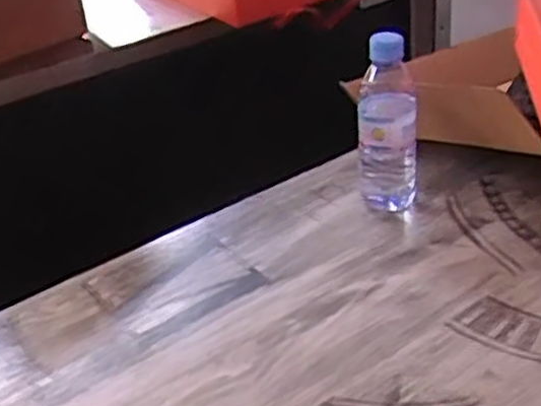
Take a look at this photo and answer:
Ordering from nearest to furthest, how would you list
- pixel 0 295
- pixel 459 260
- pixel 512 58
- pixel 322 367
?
pixel 322 367, pixel 459 260, pixel 512 58, pixel 0 295

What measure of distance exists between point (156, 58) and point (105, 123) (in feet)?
0.531

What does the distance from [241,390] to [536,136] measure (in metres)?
0.404

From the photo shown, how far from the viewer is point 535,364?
61.3cm

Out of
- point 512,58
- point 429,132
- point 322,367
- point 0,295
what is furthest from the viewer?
point 0,295

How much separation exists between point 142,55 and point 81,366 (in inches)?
21.81

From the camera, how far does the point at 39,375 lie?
667mm

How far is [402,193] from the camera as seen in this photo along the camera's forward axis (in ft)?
2.672

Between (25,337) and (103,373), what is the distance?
0.095 meters

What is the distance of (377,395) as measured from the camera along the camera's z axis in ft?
1.984

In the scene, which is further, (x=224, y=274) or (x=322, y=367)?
(x=224, y=274)

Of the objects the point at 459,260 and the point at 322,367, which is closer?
the point at 322,367

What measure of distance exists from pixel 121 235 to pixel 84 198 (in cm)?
9.7

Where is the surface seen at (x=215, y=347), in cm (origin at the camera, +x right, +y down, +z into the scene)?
(-4.7, 12.4, 67.6)

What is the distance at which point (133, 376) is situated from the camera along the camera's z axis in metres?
0.654

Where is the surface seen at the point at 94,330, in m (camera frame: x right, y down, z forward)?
(-0.154, 0.112, 0.704)

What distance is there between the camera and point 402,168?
79.5cm

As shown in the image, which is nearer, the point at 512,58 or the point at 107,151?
the point at 512,58

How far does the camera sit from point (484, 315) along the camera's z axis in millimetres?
665

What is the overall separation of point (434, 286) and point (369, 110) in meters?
0.188

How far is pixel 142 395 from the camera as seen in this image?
63.4cm

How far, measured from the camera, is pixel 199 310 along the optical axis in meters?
0.718

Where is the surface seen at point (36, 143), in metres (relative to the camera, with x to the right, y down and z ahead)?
(-0.356, -0.090, 1.227)
